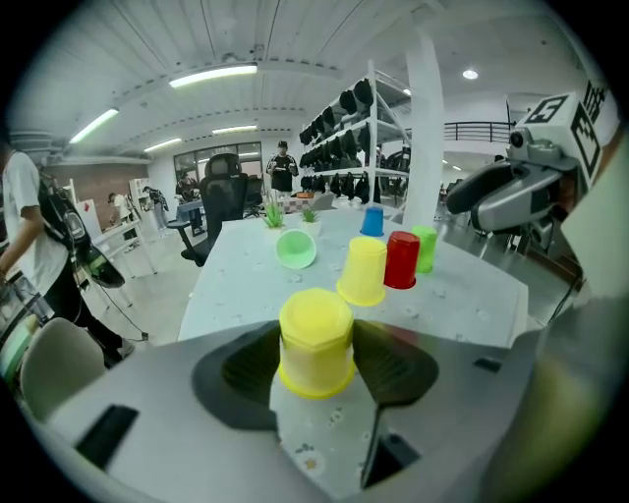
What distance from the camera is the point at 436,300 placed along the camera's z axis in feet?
0.60

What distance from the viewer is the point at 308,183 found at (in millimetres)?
2448

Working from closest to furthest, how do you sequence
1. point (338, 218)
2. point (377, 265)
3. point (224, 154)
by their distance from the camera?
point (377, 265), point (338, 218), point (224, 154)

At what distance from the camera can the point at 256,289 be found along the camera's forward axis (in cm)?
22.2

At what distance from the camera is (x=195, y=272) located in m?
1.60

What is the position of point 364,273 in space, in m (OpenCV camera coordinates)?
(0.060, 0.029, 0.176)

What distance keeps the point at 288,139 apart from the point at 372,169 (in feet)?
15.31

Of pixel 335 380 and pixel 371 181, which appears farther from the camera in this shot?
pixel 371 181

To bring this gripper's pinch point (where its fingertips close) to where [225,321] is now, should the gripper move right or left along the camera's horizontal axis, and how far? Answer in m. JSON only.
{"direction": "left", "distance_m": 0.124}

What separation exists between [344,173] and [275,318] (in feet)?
5.31

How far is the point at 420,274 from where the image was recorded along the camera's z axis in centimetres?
24.1

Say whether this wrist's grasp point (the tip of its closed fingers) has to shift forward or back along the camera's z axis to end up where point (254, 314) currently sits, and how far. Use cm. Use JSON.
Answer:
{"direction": "forward", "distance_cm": 6.7}

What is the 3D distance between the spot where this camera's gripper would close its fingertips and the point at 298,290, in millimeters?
116

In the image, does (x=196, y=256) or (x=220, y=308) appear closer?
(x=220, y=308)

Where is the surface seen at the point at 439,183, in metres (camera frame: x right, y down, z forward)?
(1.185, -0.634, 1.091)

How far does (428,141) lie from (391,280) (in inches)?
58.11

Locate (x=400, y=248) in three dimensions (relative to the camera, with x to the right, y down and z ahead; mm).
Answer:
(125, -2, 199)

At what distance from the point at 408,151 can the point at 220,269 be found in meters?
1.75

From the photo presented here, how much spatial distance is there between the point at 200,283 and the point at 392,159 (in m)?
1.80

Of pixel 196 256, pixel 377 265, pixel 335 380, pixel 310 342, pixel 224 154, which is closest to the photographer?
pixel 310 342

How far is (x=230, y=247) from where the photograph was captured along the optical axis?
36.6cm

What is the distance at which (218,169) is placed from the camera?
2.710 ft

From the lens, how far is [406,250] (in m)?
0.20

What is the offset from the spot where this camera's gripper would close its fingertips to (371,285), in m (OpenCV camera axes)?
(0.063, -0.008, 0.070)

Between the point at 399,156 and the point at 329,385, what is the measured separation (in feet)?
5.79

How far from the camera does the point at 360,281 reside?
18.0 cm

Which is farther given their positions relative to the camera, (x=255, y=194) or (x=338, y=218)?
(x=255, y=194)
